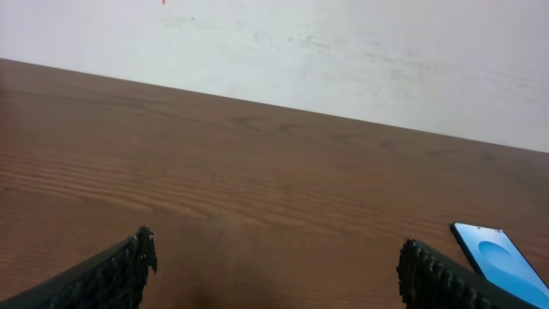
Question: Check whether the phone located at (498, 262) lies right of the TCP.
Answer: Yes

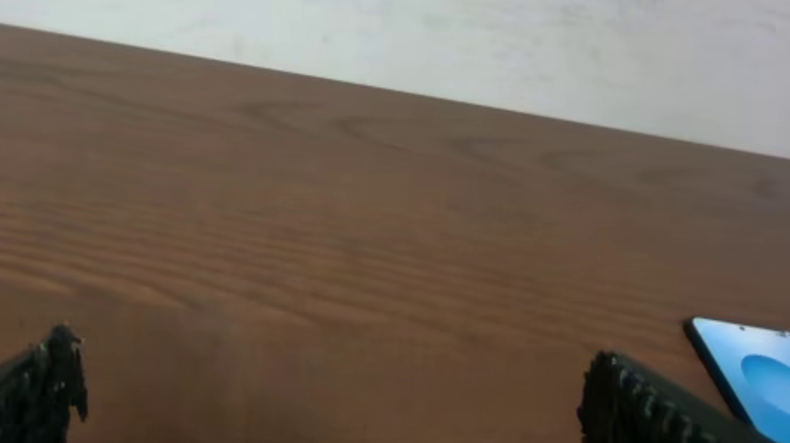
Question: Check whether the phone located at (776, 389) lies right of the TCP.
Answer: Yes

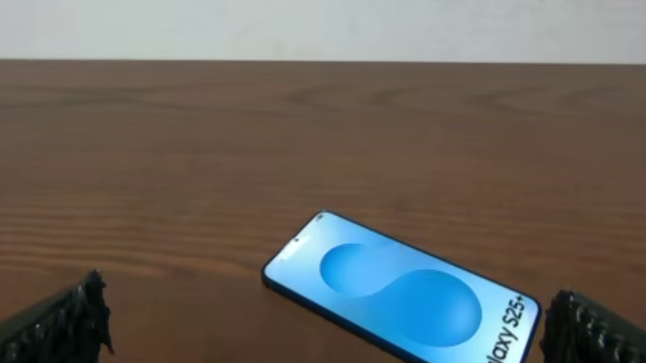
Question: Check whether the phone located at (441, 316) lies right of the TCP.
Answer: Yes

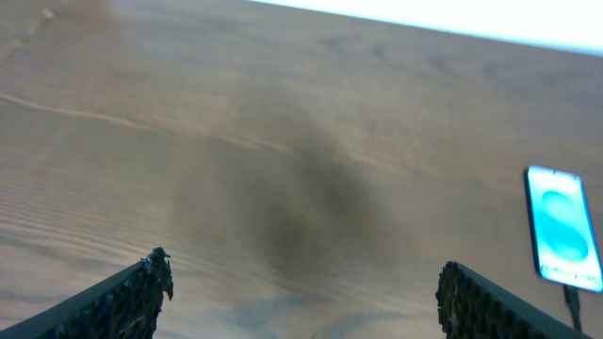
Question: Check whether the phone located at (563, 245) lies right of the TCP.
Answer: Yes

